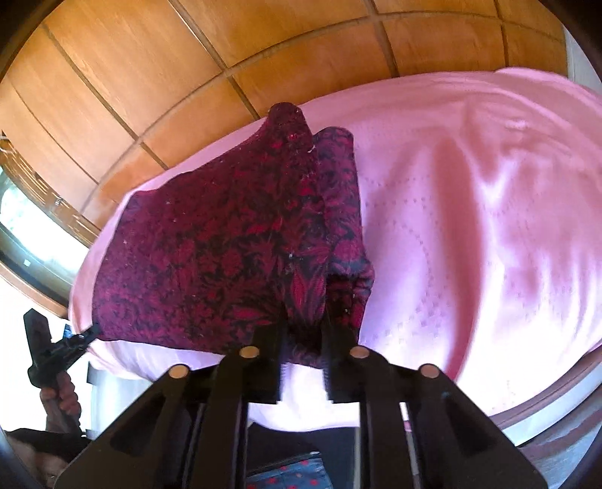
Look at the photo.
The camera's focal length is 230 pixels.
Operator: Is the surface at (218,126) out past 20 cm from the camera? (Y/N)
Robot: Y.
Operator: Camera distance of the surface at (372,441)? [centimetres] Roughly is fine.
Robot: 4 cm.
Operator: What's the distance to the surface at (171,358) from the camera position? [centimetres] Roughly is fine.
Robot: 20 cm.
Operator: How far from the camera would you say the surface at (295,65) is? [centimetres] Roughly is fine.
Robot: 37 cm.
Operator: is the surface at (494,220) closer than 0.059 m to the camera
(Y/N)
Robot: N.
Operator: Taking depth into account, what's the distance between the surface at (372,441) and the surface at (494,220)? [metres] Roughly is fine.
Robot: 0.16 m.
